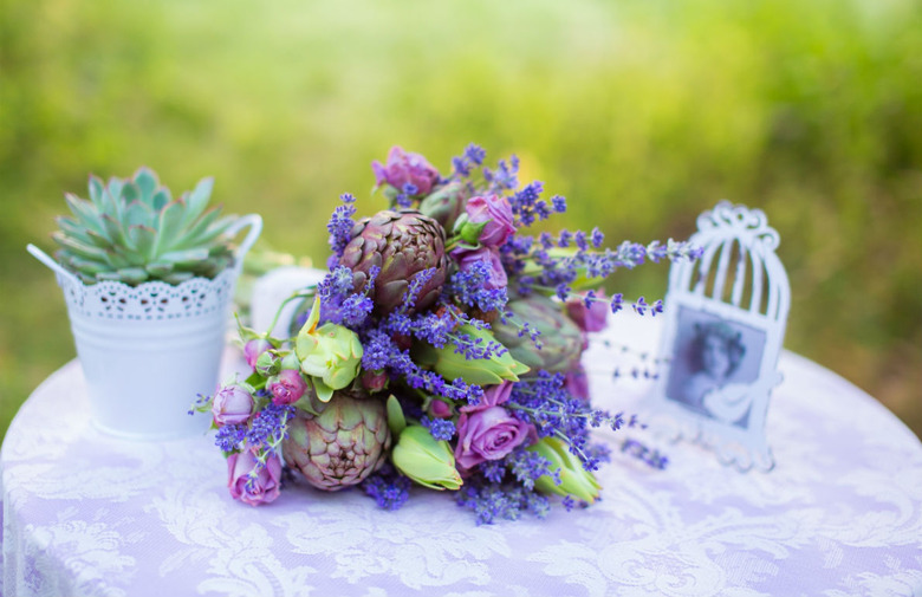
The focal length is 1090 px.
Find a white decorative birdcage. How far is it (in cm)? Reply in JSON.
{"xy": [737, 330], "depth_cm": 78.5}
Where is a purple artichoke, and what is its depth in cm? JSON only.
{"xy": [339, 441], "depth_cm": 66.2}
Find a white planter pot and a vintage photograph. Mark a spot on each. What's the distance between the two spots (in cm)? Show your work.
White planter pot: pixel (151, 344), depth ≈ 74.6 cm
Vintage photograph: pixel (715, 367), depth ≈ 79.8 cm
Offset in the image plane ≈ 40.0 cm
Depth offset = 79.8 − 74.6 = 5.2 cm
Straight-line distance = √(offset in the image plane² + depth offset²) = √(40.0² + 5.2²) = 40.3 cm
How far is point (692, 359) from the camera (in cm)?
81.2
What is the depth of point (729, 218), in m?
0.80
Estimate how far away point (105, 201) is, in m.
0.74
